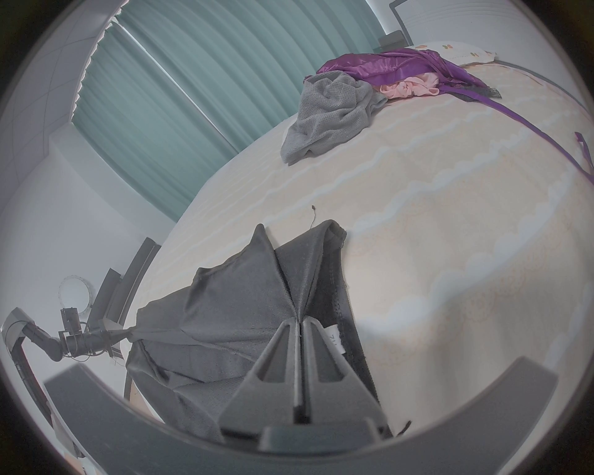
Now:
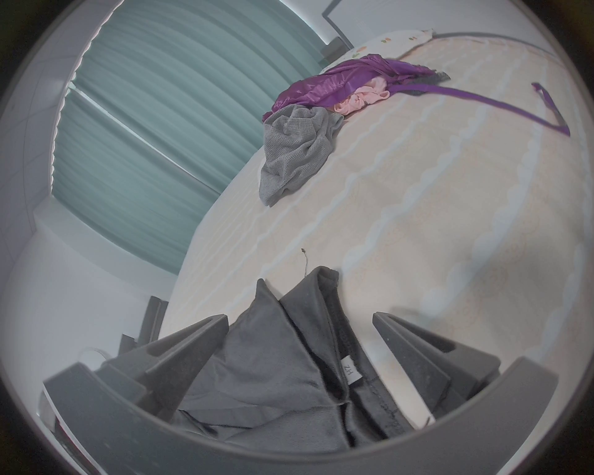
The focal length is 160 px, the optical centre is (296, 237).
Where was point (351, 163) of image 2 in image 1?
[385, 139]
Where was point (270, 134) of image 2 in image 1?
[309, 92]
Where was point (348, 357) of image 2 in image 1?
[335, 327]
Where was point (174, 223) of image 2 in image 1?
[186, 171]
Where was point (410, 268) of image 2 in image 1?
[428, 245]
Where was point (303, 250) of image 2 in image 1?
[313, 207]
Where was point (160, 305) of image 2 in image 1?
[153, 249]
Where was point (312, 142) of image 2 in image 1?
[350, 110]
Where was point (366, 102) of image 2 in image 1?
[413, 92]
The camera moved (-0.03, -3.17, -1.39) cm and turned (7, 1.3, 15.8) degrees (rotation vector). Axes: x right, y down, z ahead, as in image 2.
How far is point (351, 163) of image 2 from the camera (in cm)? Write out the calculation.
In image 1: (385, 139)
Lens distortion: too large to triangulate
Depth by eye ~ 21.8 cm
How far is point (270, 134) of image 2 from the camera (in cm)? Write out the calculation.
In image 1: (309, 92)
Lens distortion: too large to triangulate
Depth by eye ~ 26.6 cm
